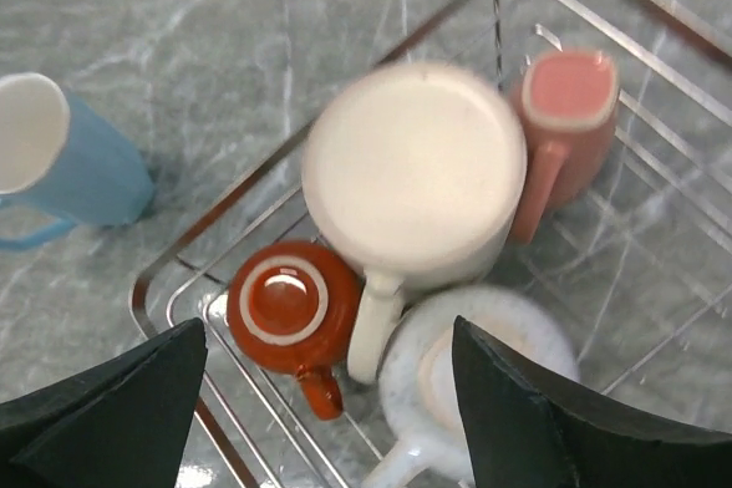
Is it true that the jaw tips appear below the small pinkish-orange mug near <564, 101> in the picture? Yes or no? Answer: Yes
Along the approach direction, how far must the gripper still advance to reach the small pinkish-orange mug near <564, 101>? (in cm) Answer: Approximately 13.0 centimetres
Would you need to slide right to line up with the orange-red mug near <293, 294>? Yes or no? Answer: No
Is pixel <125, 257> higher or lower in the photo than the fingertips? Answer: Higher
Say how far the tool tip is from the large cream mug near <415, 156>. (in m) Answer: Approximately 0.106 metres
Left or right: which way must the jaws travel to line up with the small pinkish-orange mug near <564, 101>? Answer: Right
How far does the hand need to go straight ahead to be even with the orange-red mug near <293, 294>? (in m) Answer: Approximately 0.084 metres
